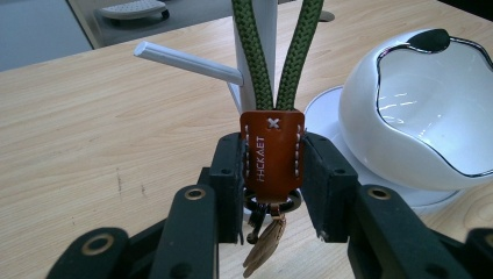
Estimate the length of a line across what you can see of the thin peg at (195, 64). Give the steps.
Actual span ≈ 4.5 cm
Opposite edges: (136, 47), (242, 78)
Span in the image = √((242 - 136)² + (78 - 47)²) = 110 px
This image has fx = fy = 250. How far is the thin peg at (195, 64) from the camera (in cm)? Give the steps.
Distance from the camera = focal length × actual span / span in the image = 250 × 4.5 / 110 = 10.2 cm
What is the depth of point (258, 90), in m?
0.096
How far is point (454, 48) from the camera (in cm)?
21.4
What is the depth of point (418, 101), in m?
0.234
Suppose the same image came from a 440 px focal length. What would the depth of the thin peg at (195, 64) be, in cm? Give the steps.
Distance from the camera = focal length × actual span / span in the image = 440 × 4.5 / 110 = 18.0 cm
